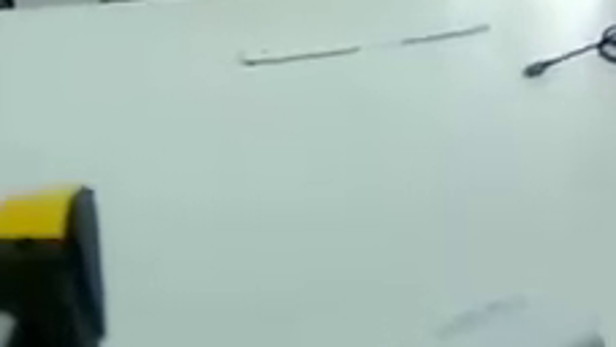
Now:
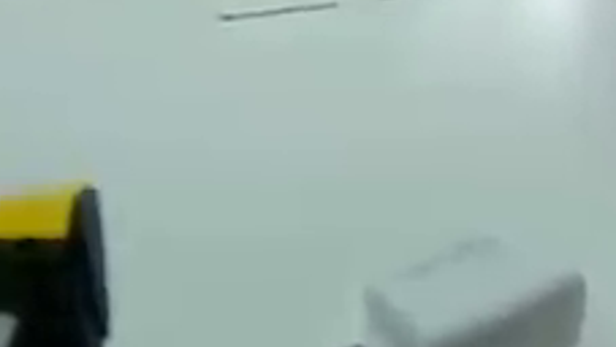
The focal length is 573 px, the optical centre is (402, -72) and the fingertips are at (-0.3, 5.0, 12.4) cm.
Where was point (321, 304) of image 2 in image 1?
out of view
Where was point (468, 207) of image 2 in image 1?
[490, 260]
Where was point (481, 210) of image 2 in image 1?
[506, 269]
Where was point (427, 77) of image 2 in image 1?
[448, 124]
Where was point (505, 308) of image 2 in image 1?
out of view
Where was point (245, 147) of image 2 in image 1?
[265, 195]
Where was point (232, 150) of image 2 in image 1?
[252, 198]
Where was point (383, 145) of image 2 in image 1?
[406, 195]
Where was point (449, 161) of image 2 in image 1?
[471, 212]
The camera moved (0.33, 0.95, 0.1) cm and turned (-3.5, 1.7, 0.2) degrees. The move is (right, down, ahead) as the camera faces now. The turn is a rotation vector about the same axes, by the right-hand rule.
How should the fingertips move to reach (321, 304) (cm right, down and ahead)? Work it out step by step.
In image 1: out of view, so can't triangulate
Depth ≈ 15.4 cm
Right of the camera ≈ -2.6 cm
Down from the camera ≈ 12.1 cm
From the fingertips = (right, down, depth) - fingertips = (-2.6, 12.1, 15.4) - (-0.3, 5.0, 12.4) = (-2.3, 7.1, 3.0) cm
Between the fingers? no
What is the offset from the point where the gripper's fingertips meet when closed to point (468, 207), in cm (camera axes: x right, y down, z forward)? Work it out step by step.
In image 1: (490, 260)
Lens distortion: too large to triangulate
Depth ≈ 21.1 cm
Right of the camera ≈ 2.6 cm
Down from the camera ≈ 11.3 cm
From the fingertips = (right, down, depth) - fingertips = (2.6, 11.3, 21.1) - (-0.3, 5.0, 12.4) = (2.9, 6.3, 8.7) cm
Between the fingers? no
